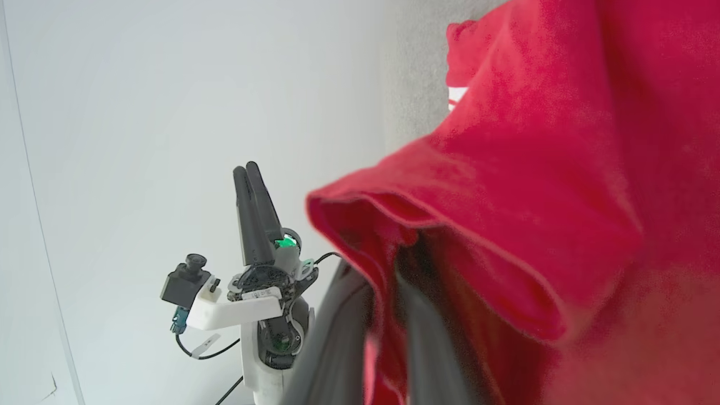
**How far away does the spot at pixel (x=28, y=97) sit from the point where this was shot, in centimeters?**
~75.6 cm.

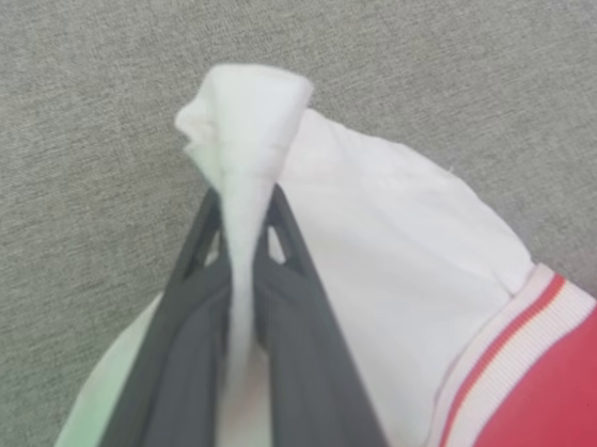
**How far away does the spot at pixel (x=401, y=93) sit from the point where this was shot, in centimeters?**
~17.7 cm.

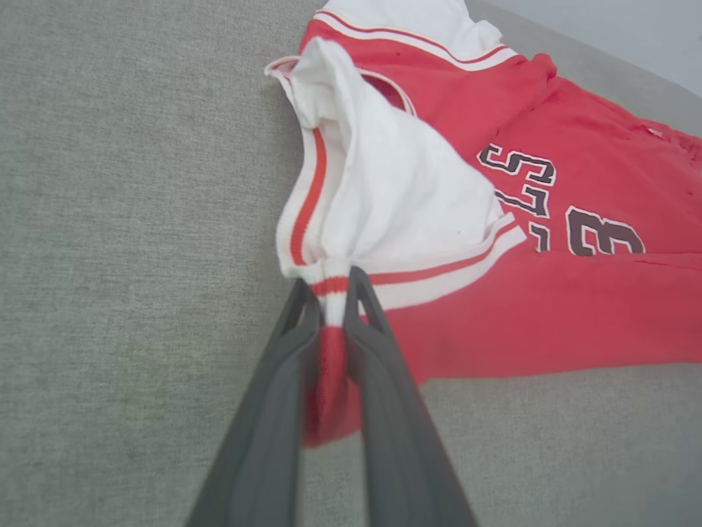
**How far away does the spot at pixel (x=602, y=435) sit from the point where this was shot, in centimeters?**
~22.4 cm.

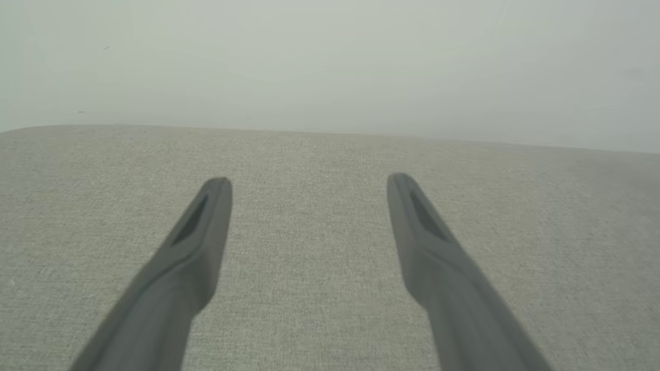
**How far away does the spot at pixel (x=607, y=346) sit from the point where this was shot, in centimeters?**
~25.0 cm.

